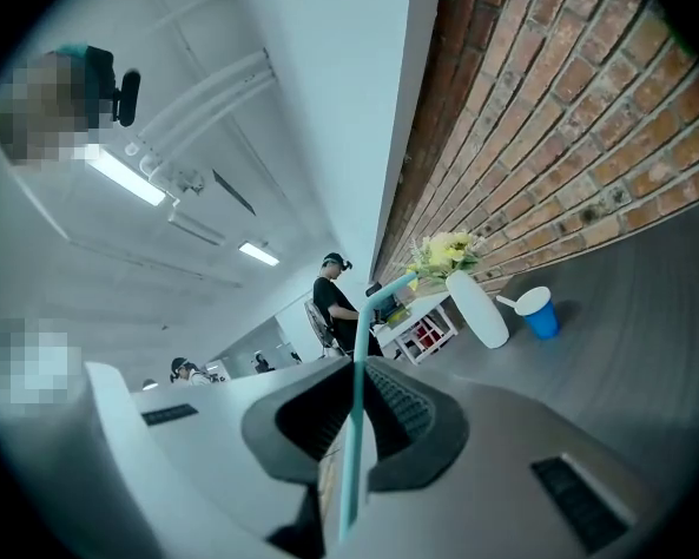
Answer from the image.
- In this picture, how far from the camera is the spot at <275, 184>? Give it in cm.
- The depth is 234.3 cm.
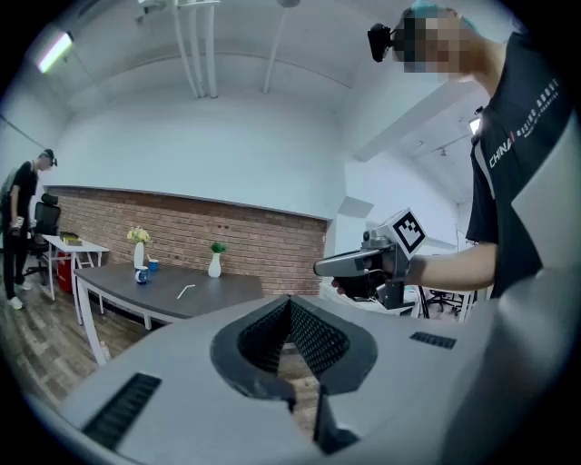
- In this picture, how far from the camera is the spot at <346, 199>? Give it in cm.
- The depth is 125.4 cm.
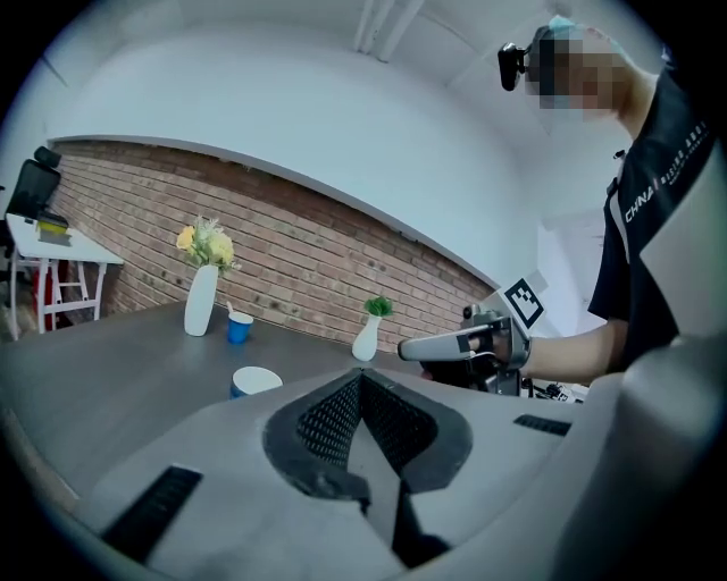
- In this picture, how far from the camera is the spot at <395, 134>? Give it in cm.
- The depth is 75.6 cm.
